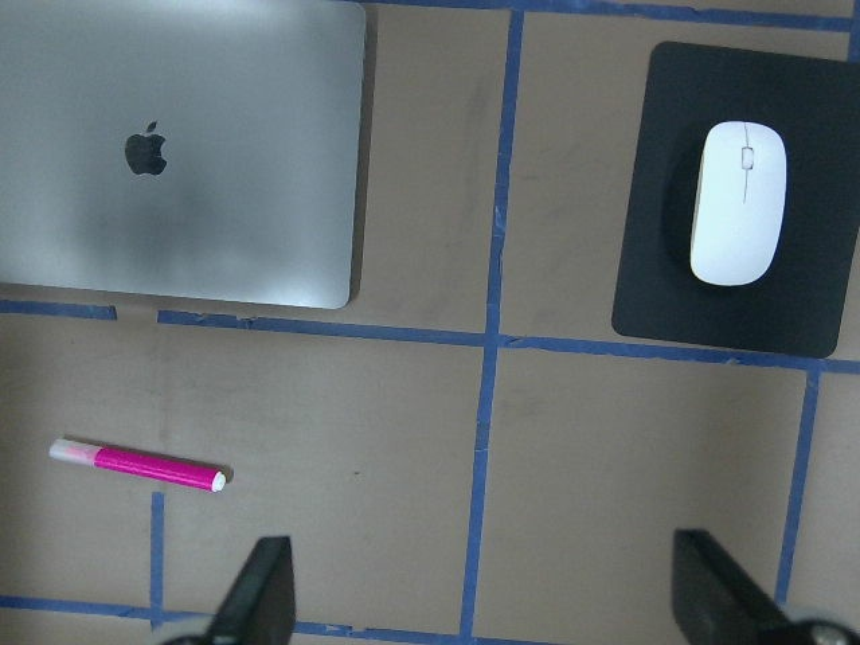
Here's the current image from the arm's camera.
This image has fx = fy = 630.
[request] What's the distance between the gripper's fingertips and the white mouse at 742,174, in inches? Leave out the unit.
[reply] 14.3
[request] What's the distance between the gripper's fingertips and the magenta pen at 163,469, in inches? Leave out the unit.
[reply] 15.1
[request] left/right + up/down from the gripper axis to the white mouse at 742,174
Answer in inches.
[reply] right by 7.7, up by 5.0
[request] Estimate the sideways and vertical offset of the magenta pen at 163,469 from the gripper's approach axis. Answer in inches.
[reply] left by 8.5, down by 3.5
